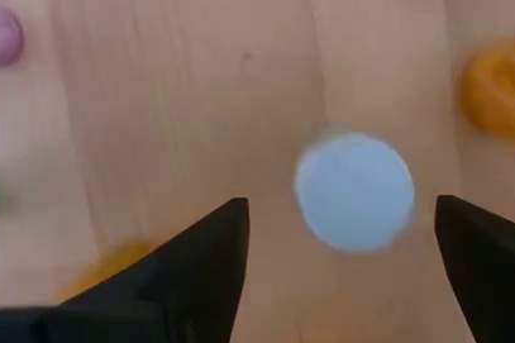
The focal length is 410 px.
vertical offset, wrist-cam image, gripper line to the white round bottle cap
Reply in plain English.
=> Target offset 0.6 inches up.
